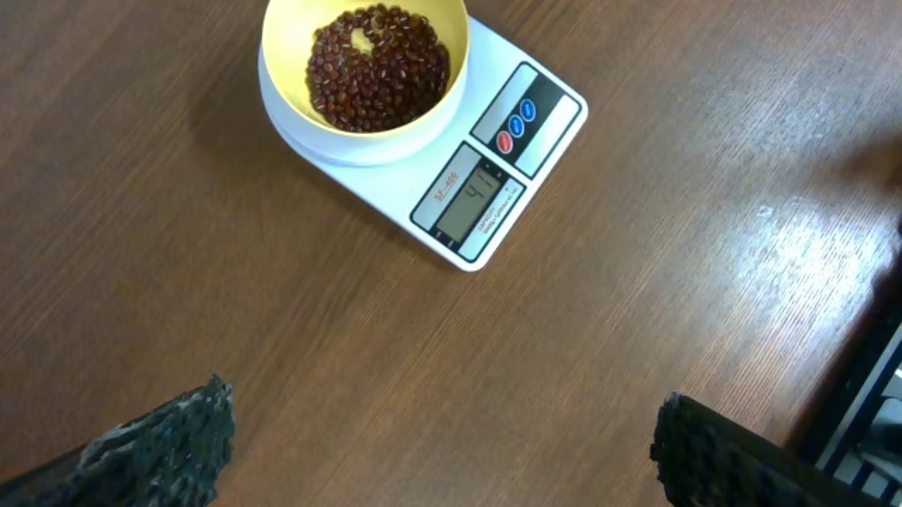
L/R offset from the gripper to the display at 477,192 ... Right: 1.8 cm.
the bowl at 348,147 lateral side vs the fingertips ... Left.
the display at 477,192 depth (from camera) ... 32.0 cm.
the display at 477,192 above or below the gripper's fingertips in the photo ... Above.
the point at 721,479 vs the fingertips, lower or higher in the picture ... Lower.
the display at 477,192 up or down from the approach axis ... Down.
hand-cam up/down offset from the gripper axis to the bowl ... Up: 0.7 cm.
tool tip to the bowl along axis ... 21.1 cm.
